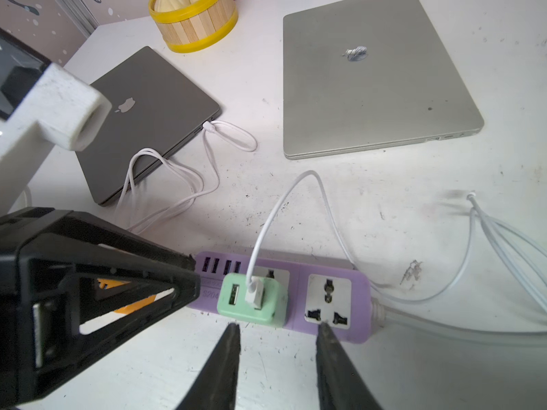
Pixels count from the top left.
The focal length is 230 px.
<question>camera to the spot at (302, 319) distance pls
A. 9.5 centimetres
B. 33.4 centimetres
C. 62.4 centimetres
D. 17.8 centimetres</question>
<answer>D</answer>
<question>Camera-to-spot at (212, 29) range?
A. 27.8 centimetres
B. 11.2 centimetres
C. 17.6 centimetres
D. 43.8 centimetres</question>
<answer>D</answer>
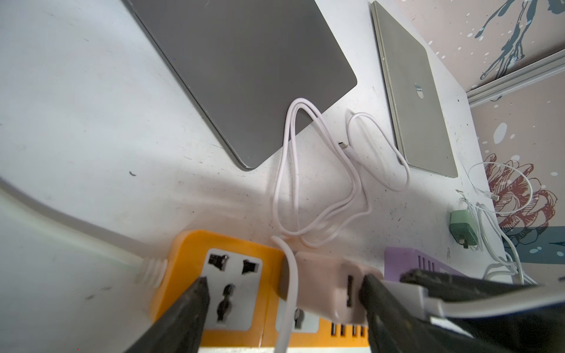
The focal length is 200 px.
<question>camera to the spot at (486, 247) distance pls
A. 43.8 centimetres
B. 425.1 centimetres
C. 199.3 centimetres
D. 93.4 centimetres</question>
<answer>A</answer>
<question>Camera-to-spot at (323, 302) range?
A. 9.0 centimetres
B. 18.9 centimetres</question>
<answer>A</answer>
